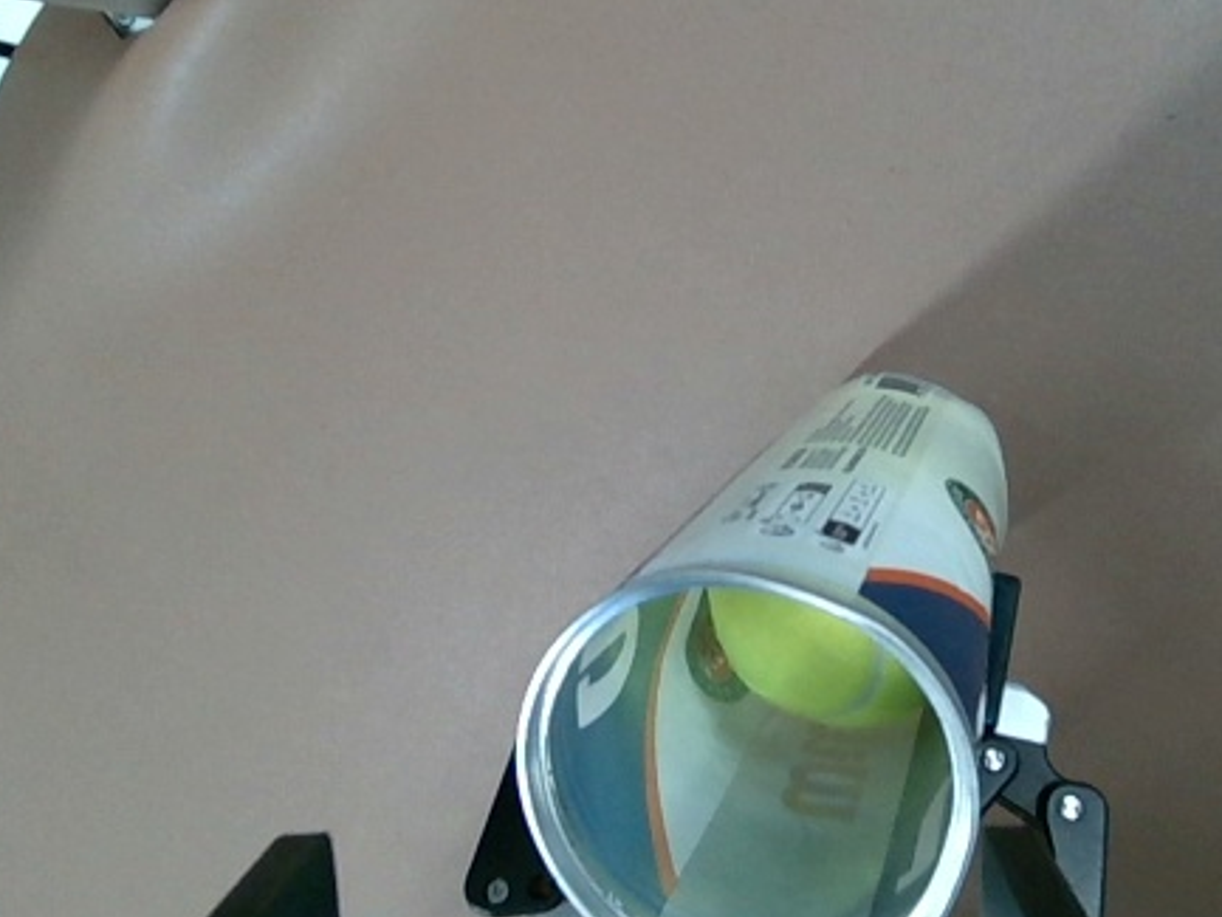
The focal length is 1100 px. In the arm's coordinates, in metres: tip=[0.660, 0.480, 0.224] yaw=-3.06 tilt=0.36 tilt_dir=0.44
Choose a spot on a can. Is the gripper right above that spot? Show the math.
Can: pixel (754, 785)
Spot straight below the gripper: (776, 679)
Offset right in the image: about 0.002 m
Offset up in the image: about -0.012 m
Image right, in the arm's axes = (cos(yaw), sin(yaw)) = (cos(-3.06), sin(-3.06)) = (-0.997, -0.082)
Image up, in the arm's axes = (-sin(yaw), cos(yaw)) = (0.082, -0.997)
Move = offset right * image right + offset up * image up = 0.002 * (-0.997, -0.082) + (-0.012) * (0.082, -0.997) = (-0.003, 0.012) m
Target = tip + move = (0.660, 0.480) + (-0.003, 0.012) = (0.657, 0.492) m
Length of the move = sqrt((-0.003)^2 + 0.012^2) = 0.012 m
Lined up (within 0.02 m)? 0.012 < 0.02, so yes
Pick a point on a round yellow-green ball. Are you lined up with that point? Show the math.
Round yellow-green ball: pixel (797, 644)
Spot straight below the gripper: (776, 679)
Offset right in the image: about 0.005 m
Offset up in the image: about 0.008 m
Image right, in the arm's axes = (cos(yaw), sin(yaw)) = (cos(-3.06), sin(-3.06)) = (-0.997, -0.082)
Image up, in the arm's axes = (-sin(yaw), cos(yaw)) = (0.082, -0.997)
Move = offset right * image right + offset up * image up = 0.005 * (-0.997, -0.082) + 0.008 * (0.082, -0.997) = (-0.004, -0.008) m
Target = tip + move = (0.660, 0.480) + (-0.004, -0.008) = (0.656, 0.472) m
Length of the move = sqrt((-0.004)^2 + (-0.008)^2) = 0.009 m
Lined up (within 0.02 m)? 0.009 < 0.02, so yes
